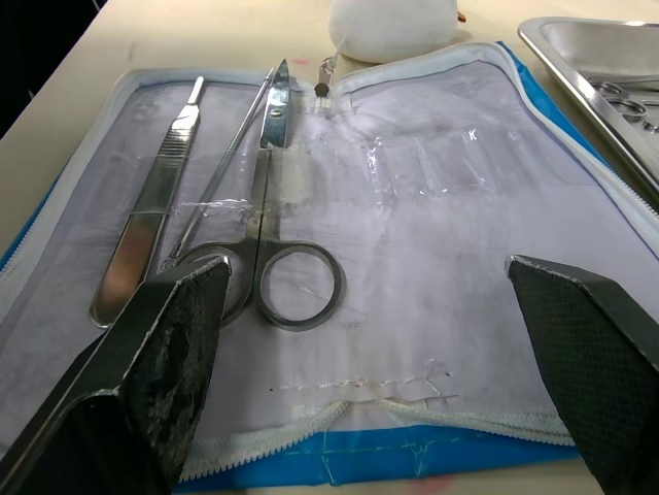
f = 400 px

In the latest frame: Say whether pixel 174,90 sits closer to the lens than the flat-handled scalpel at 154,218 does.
No.
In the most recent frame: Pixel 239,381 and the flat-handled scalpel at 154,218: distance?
5.3 centimeters.
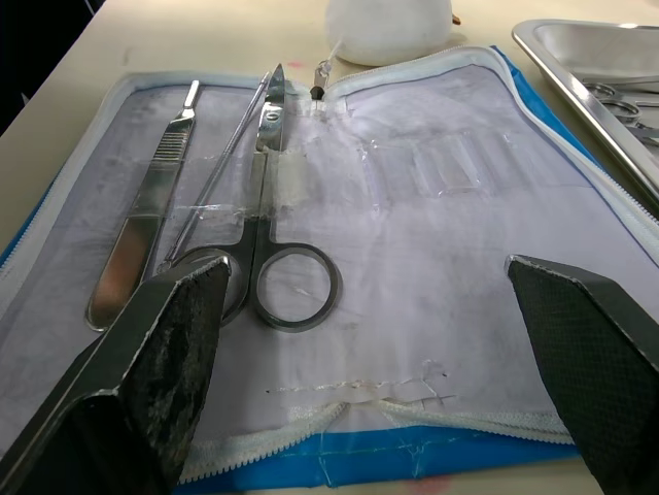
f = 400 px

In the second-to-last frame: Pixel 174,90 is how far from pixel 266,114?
4.3 centimeters.
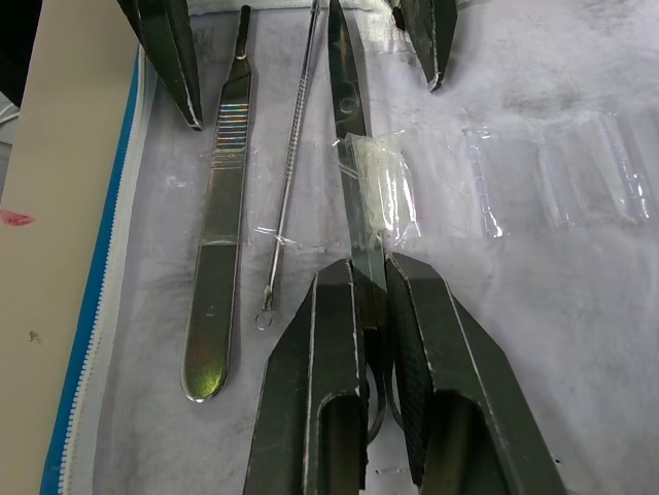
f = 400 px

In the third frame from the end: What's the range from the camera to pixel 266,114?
14.5 centimeters.
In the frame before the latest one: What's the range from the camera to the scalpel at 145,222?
11.5 centimeters.
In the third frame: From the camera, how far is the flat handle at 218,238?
10.8 centimeters.
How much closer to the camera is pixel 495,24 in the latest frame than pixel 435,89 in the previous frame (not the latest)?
3.9 centimeters.
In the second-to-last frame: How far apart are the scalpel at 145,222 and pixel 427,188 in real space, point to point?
8.4 centimeters.
